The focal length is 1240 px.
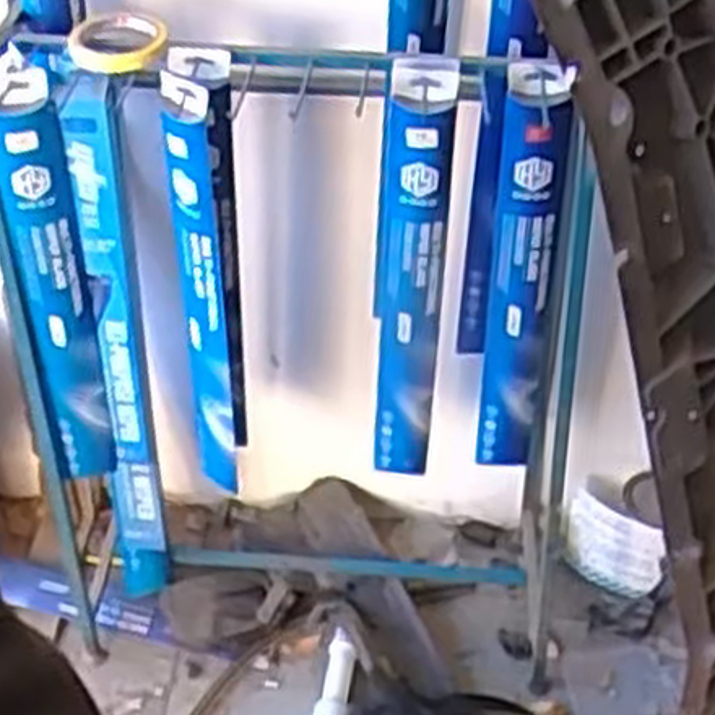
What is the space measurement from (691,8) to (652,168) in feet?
0.496

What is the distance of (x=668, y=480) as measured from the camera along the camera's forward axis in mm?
1315

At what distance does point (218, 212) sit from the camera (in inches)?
49.37

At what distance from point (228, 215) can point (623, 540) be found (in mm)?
758

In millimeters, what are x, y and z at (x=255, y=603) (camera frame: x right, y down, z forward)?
(-136, 319, 1676)

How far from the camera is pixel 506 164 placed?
1216 millimetres

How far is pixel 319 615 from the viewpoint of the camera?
1.666 m

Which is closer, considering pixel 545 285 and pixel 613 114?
pixel 613 114

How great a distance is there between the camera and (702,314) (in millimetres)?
1263

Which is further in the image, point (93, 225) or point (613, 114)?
point (93, 225)

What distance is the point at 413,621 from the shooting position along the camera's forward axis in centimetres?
167.4

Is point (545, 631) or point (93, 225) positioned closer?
point (93, 225)

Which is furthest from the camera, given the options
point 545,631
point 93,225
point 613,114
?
point 545,631

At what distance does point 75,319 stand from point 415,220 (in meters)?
0.380

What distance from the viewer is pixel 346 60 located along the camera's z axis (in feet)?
3.810

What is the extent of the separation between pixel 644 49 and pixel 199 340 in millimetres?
539

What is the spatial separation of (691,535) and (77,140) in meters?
0.769

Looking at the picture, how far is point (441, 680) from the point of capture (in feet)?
5.332

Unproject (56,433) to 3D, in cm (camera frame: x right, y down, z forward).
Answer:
(-34.4, 8.4, 141.7)

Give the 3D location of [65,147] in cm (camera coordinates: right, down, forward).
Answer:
(-28.2, -20.3, 117.4)

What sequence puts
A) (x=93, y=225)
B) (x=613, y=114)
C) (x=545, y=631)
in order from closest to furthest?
(x=613, y=114), (x=93, y=225), (x=545, y=631)

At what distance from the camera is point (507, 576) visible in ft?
5.680

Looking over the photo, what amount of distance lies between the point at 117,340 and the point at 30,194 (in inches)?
9.08
